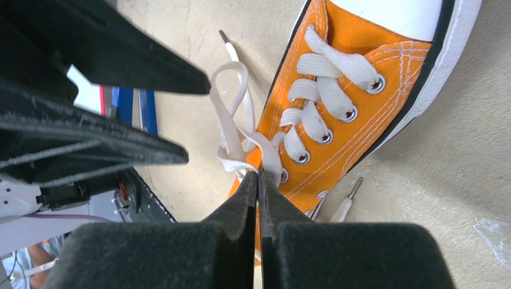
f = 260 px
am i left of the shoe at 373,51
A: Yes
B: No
A: Yes
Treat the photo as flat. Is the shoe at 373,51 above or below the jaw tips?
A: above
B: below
A: above
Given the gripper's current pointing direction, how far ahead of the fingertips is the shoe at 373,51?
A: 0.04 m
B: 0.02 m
B: 0.02 m
